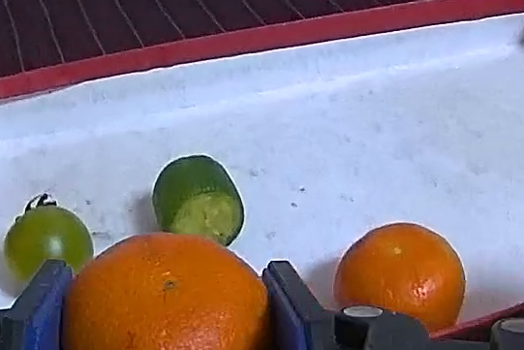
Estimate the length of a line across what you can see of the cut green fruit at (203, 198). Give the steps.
True size ≈ 3.5 cm
Endpoints: (153, 186), (243, 208)
Size in pixels = √((243 − 153)² + (208 − 186)²) = 93 px
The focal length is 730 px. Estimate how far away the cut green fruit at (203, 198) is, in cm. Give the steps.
Distance from the camera = focal length × true size ÷ size in pixels = 730 × 3.5 ÷ 93 = 27.5 cm
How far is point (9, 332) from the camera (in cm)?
10.9
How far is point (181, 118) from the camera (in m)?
0.359
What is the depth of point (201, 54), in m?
0.356
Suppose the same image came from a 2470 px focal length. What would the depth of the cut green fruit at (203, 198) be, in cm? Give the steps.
Distance from the camera = focal length × true size ÷ size in pixels = 2470 × 3.5 ÷ 93 = 93.0 cm
